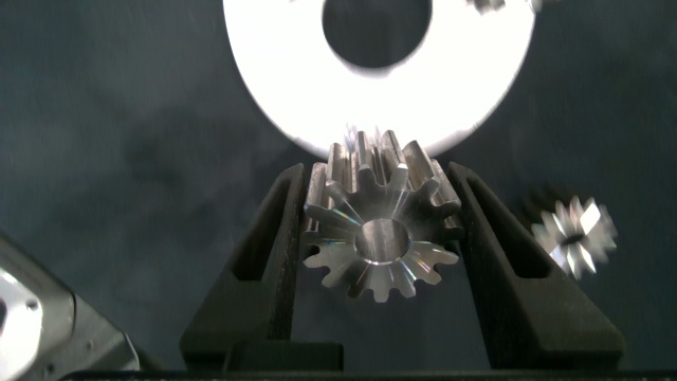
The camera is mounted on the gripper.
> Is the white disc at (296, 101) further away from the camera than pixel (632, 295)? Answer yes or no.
No
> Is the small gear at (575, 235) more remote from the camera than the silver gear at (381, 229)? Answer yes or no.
Yes
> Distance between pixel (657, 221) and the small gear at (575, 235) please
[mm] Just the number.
66
